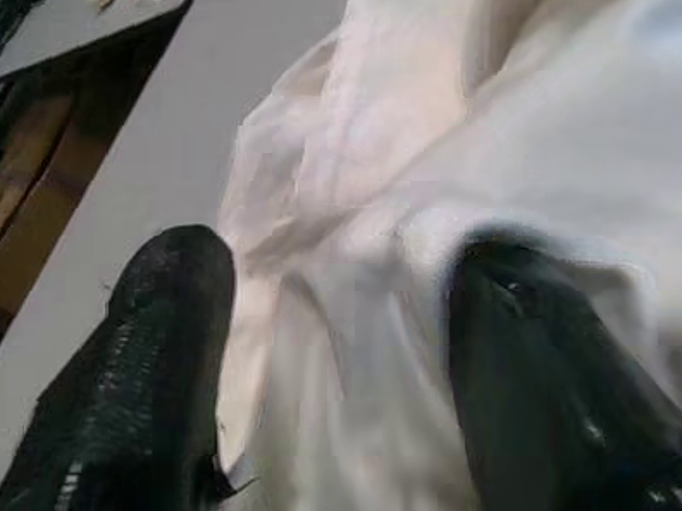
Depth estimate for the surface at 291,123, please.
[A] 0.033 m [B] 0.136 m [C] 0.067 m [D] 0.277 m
D

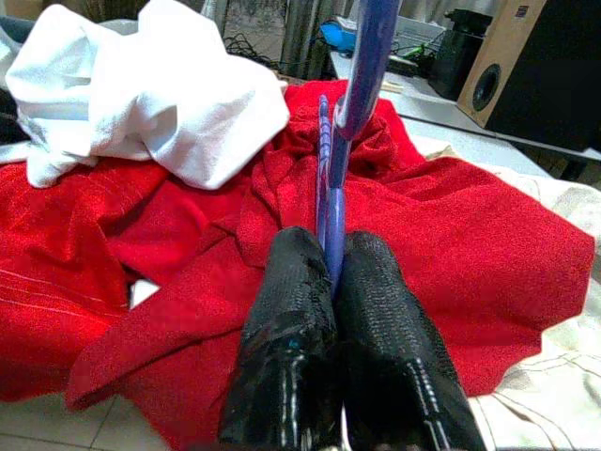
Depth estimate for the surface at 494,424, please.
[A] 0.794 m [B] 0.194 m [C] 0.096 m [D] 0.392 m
B

